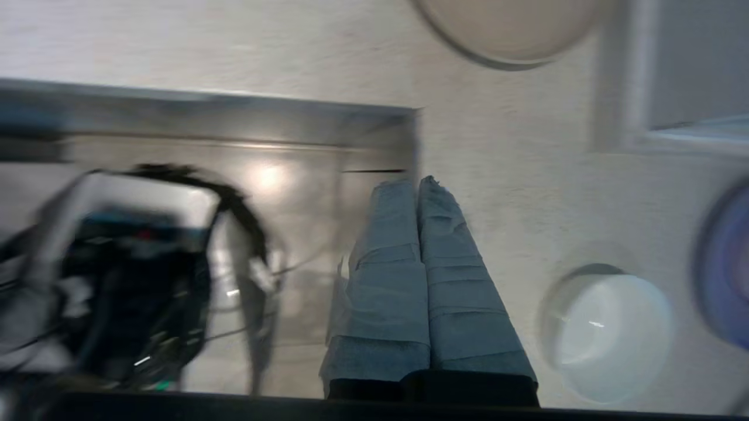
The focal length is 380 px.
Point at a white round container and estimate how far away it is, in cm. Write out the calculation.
Position in the image: (609, 337)
Endpoints: (560, 280), (654, 379)
Size in the image = sqrt((654 - 560)^2 + (379 - 280)^2) = 137 px
Physical size: about 13.8 cm
Depth = focal length * physical size / size in the image = 380 * 13.8 / 137 = 38.3 cm
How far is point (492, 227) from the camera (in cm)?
35.1
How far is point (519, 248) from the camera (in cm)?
35.8
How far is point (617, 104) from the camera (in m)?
0.33
